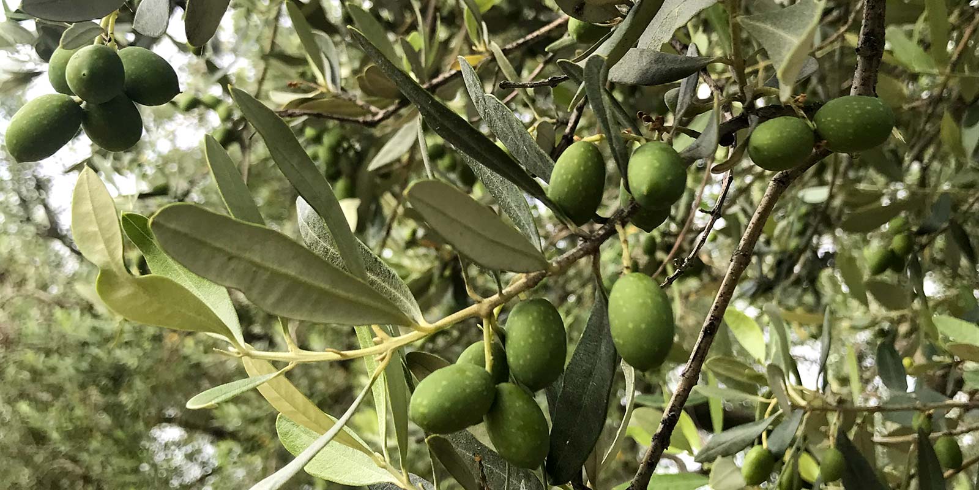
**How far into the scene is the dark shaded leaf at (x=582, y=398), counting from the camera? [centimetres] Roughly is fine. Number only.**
22

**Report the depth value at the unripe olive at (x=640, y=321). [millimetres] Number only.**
196

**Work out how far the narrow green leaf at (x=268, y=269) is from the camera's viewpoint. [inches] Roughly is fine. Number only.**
7

